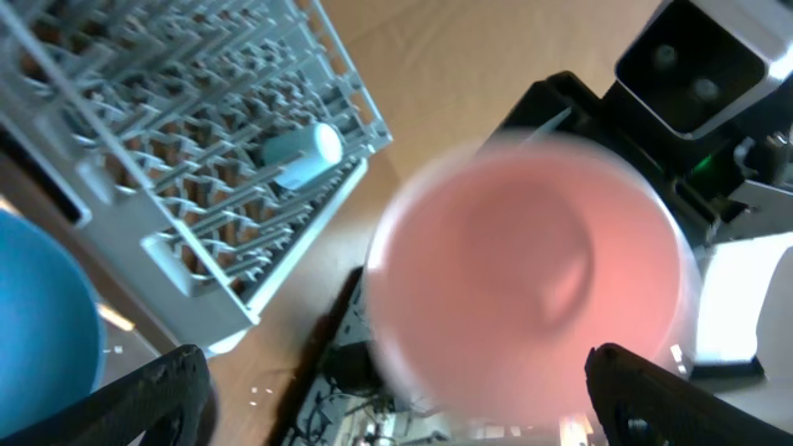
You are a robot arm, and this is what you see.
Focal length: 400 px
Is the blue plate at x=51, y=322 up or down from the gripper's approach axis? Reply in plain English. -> It's down in the gripper's frame.
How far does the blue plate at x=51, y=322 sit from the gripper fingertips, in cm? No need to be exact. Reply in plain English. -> I'd put it at 31 cm.
